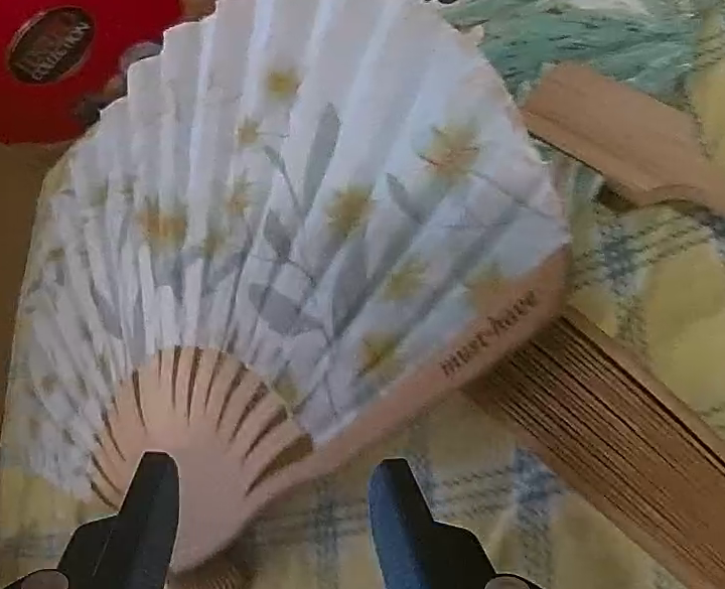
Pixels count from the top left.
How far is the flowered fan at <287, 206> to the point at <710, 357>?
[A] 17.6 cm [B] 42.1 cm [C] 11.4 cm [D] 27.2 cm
C
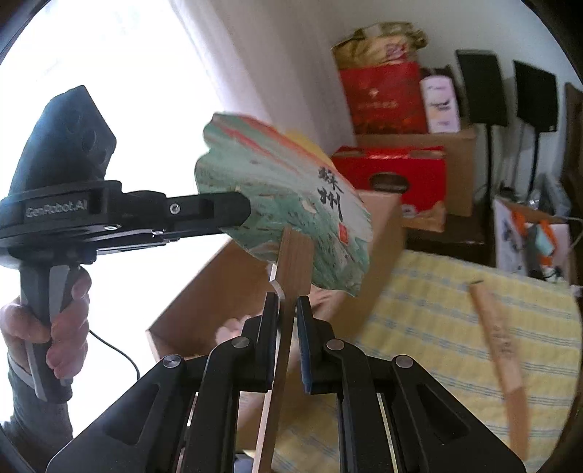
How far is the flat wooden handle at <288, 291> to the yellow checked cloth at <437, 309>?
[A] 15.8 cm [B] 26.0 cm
B
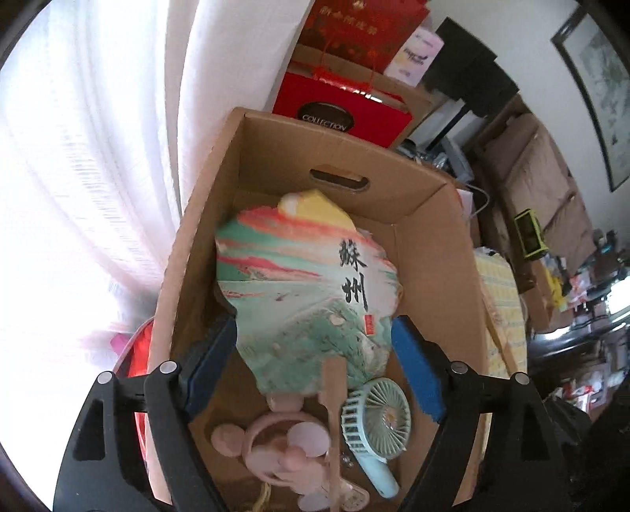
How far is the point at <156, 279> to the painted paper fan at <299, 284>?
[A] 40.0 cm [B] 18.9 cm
B
